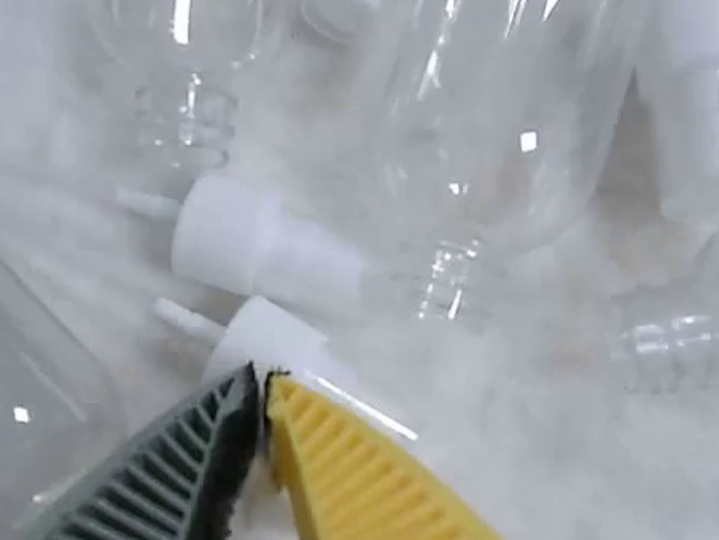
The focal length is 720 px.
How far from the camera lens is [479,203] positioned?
0.151 metres

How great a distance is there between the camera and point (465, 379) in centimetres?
14.5

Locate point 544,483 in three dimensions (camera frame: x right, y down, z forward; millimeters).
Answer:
(35, 41, 140)

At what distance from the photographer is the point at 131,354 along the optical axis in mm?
152

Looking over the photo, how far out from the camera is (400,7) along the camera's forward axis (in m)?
0.157

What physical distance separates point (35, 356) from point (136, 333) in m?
0.023

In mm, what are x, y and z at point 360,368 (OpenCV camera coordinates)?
(0, 20, 146)

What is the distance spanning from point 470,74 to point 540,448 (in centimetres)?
7.7

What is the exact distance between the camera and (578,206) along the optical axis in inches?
5.88

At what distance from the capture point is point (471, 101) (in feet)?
0.502

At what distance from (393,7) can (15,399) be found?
4.66 inches

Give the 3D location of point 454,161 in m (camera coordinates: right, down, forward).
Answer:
(0.020, -0.023, 0.152)

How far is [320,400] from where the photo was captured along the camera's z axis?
118 mm

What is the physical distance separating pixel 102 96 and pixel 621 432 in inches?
5.19

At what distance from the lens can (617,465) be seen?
139 millimetres

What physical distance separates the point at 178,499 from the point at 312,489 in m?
0.018

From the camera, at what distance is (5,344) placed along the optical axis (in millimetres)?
154

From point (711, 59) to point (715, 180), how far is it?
0.067ft
